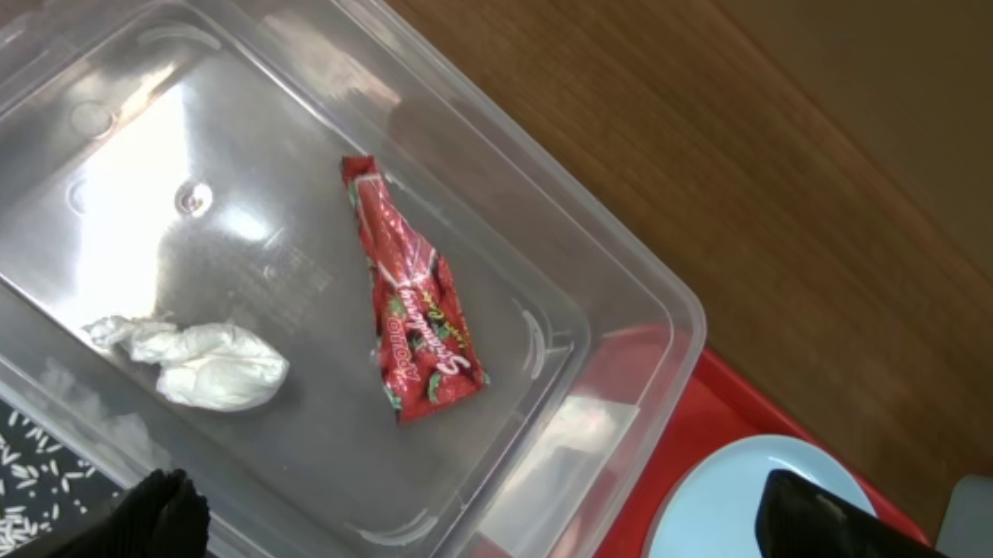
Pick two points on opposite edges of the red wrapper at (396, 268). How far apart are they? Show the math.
True size ≈ 13.5 cm
Endpoints: (359, 158), (444, 408)
Size in the image = √((444 - 359)² + (408 - 158)²) = 264 px
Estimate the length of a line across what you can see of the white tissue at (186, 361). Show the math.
True size ≈ 3.2 cm
Endpoints: (184, 404), (188, 329)
Size in the image = √((188 - 184)² + (404 - 329)²) = 75 px
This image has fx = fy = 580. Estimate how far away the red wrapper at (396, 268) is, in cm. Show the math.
Distance from the camera = focal length · true size / size in the image = 580 · 13.5 / 264 = 29.7 cm
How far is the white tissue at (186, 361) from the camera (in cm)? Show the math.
Distance from the camera = focal length · true size / size in the image = 580 · 3.2 / 75 = 24.7 cm
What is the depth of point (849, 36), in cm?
47.0
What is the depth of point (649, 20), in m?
0.40
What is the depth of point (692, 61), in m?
0.41
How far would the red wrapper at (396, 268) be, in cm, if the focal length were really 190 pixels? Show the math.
Distance from the camera = focal length · true size / size in the image = 190 · 13.5 / 264 = 9.7 cm
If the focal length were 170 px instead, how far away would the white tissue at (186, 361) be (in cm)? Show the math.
Distance from the camera = focal length · true size / size in the image = 170 · 3.2 / 75 = 7.3 cm
